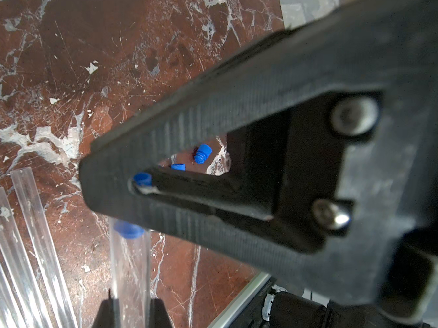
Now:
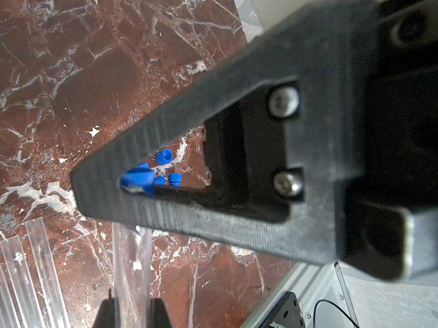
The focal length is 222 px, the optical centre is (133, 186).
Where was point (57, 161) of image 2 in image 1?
[47, 102]
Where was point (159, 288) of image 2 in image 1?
[163, 249]
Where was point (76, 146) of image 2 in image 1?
[69, 85]
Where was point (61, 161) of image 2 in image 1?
[52, 101]
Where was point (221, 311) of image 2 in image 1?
[225, 274]
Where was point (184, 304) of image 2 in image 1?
[188, 266]
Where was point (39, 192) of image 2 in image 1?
[26, 138]
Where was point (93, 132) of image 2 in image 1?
[91, 69]
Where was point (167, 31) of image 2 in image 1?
out of view
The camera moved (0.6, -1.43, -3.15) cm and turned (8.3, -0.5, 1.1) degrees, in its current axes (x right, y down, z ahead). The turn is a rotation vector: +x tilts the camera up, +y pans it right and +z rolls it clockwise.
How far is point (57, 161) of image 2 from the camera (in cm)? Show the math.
Same point in image 1: (47, 102)
Lens distortion: small, but non-square pixels can throw off triangulation
Depth ≈ 22.8 cm
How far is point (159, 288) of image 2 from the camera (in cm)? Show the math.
Same point in image 1: (163, 249)
Lens distortion: small, but non-square pixels can throw off triangulation
Depth ≈ 26.7 cm
